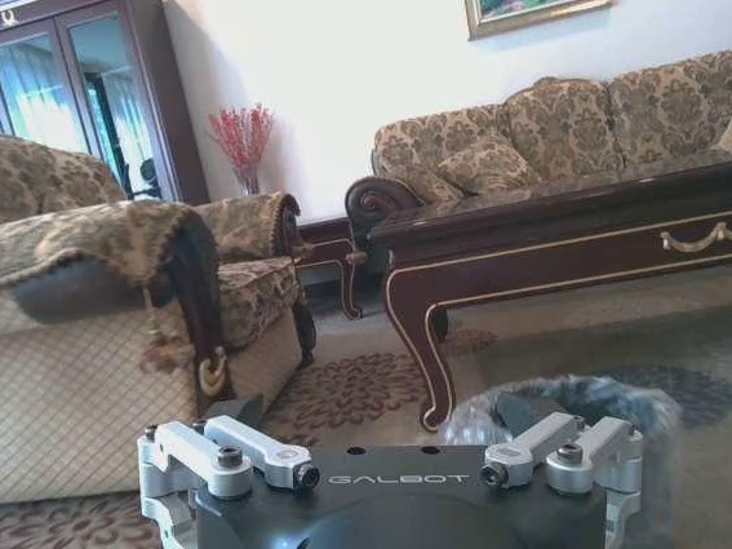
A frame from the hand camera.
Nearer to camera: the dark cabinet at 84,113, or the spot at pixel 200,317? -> spot at pixel 200,317
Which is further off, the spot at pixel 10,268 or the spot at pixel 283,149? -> spot at pixel 283,149
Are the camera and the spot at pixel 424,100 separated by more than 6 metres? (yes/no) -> no
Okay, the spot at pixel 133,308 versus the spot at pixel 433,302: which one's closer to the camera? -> spot at pixel 133,308
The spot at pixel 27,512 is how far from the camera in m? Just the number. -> 1.195
